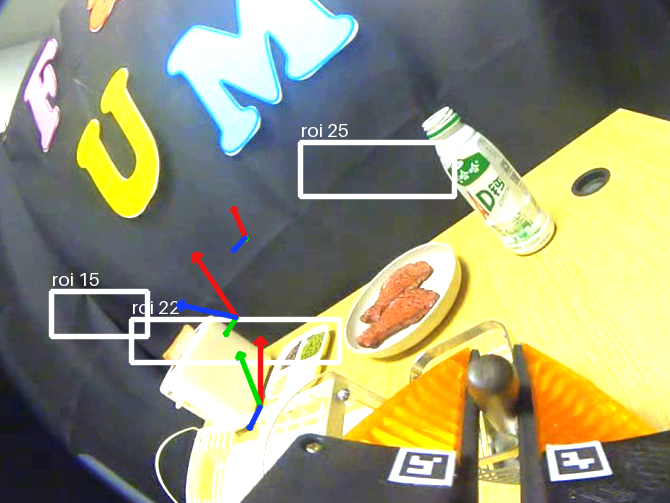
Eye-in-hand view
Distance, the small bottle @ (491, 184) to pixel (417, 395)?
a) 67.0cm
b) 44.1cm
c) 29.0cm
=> c
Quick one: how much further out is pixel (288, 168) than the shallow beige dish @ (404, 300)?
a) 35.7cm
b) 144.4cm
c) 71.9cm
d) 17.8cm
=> d
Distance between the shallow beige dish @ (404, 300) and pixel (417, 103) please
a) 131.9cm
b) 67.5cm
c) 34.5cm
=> c
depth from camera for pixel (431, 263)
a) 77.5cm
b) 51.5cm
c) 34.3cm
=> b
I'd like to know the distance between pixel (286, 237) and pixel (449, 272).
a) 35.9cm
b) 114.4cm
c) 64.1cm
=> a
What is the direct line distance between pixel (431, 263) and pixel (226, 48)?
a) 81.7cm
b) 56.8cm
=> b
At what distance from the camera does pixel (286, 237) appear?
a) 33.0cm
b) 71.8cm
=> b
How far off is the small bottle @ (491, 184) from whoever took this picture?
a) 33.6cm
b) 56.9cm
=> a
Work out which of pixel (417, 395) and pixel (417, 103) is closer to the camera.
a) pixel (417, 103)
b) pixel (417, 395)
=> b
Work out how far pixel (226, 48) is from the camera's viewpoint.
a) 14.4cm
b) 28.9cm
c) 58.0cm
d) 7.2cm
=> c
